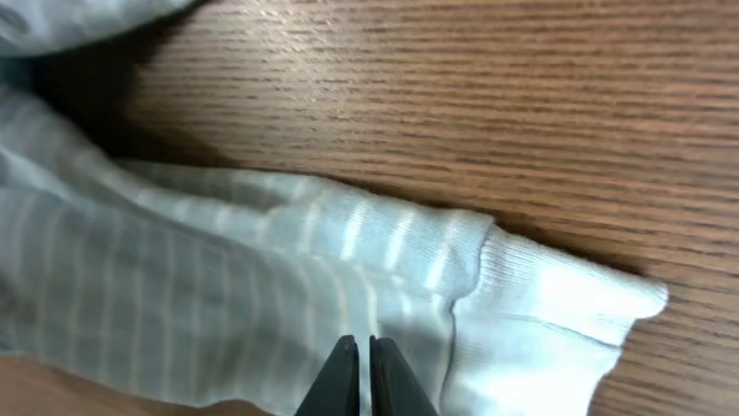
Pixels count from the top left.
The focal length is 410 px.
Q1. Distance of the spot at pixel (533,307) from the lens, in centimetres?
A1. 8.7 centimeters

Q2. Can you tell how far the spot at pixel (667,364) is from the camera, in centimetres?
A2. 8.4 centimeters

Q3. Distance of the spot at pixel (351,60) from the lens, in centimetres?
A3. 8.9 centimeters

